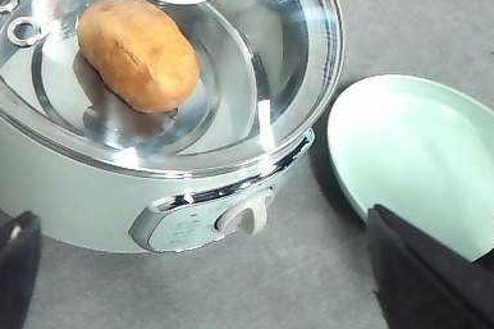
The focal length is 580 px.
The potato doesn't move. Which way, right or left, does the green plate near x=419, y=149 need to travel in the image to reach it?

Left.

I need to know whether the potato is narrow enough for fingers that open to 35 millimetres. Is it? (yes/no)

No.

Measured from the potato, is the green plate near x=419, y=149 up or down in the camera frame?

Down.

